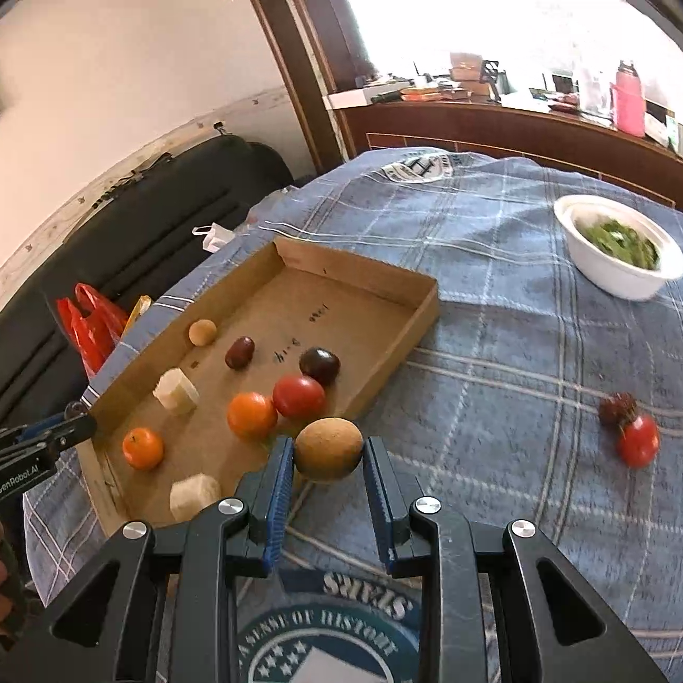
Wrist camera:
- The red tomato at <298, 394> stays put; if you carried the white bowl at <578, 211> there, would you move it right or left across the image?
- left
- Is the 51 mm opening of the gripper too small for the tan round fruit at <327, 449>?
- no
- Toward the tan round fruit at <327, 449>, does the cardboard tray at <295, 297> need to move up or down in the image?
- down
- If the robot picked up the tan round fruit at <327, 449>, would it need to carry it left or right to reach the white bowl at <578, 211>?
- right
- does moving the tan round fruit at <327, 449> to the brown round fruit at <318, 363> mean bringing it closer to the camera or farther from the camera?
- farther
- Considering only width, is the red tomato at <298, 394> too wide to pass between fingers opened to 50 mm?
- no
- The cardboard tray at <295, 297> stays put; to reach it, must the tan round fruit at <327, 449> move farther from the camera or closer to it?
- farther
